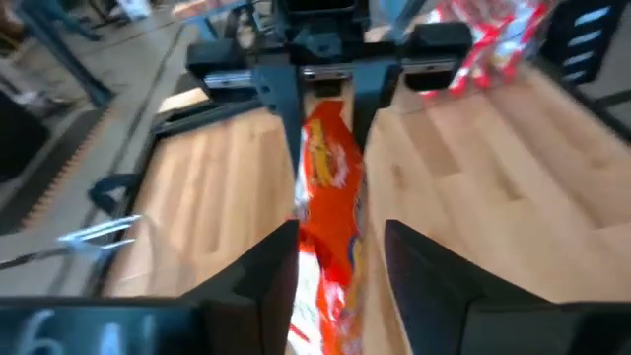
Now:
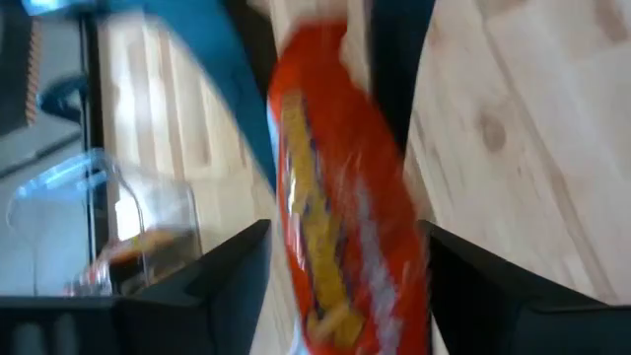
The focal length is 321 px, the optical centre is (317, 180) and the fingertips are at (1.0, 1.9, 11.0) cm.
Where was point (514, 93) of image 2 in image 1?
[454, 224]
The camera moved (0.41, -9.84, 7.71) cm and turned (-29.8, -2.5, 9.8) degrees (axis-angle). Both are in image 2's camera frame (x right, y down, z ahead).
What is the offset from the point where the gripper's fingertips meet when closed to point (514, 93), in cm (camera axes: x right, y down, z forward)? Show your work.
In image 1: (454, 224)
Lens distortion: small
Corrected for the turn = (454, 224) rotated by (29.8, 2.5, -9.8) degrees = (475, 21)
Shift in y = 21 - 93 = -72 px
Pixels from centre = 21 - 180 = -159 px
Depth = (focal length · move down - pixels from centre · move ahead) / shift = (321 · (-9.84) - (-159) · 7.71) / (-72) = (-3158.64 - (-1225.89)) / (-72) = -1932.75 / (-72) = 26.8 cm
Right of the camera ≈ 16.6 cm
Down from the camera ≈ -7.4 cm
Offset = (right, down, depth) - fingertips = (16.6, -7.4, 26.8) - (1.0, 1.9, 11.0) = (15.6, -9.3, 15.8) cm
Between the fingers? no
